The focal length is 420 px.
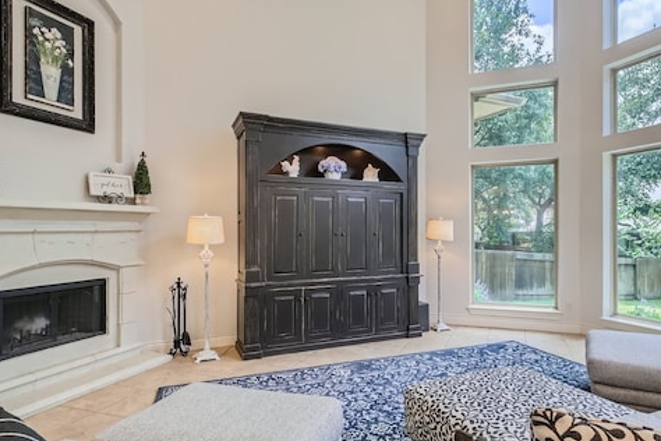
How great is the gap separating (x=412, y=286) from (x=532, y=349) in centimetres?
148

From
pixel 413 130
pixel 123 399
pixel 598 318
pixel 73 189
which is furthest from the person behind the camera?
pixel 413 130

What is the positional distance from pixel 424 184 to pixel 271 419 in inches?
174

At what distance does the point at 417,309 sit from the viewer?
5087 millimetres

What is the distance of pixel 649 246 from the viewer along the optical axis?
4.41 metres

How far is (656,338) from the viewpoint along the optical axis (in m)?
3.12

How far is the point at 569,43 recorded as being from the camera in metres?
5.01

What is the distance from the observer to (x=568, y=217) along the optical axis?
4.98 meters

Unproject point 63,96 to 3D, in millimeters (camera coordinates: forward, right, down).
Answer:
(3930, -2356, -1097)

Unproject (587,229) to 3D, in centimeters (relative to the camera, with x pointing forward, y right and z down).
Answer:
(484, 314, 11)

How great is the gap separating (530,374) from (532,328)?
3.09 meters

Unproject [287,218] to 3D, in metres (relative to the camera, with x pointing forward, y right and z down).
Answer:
(4.53, -0.44, -0.02)

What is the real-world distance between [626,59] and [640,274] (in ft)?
8.05

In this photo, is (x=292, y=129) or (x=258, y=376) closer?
(x=258, y=376)

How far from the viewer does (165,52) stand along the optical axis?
4615 millimetres

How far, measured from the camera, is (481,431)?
5.80 ft

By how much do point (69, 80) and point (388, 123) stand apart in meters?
3.53

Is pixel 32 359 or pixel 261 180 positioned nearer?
pixel 32 359

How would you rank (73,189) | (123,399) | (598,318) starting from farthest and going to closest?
(598,318) > (73,189) > (123,399)

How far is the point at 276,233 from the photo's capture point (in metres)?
4.48

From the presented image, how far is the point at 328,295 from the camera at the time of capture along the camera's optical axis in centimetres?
465

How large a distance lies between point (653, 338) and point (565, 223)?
6.89 ft

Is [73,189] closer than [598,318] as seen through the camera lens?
Yes
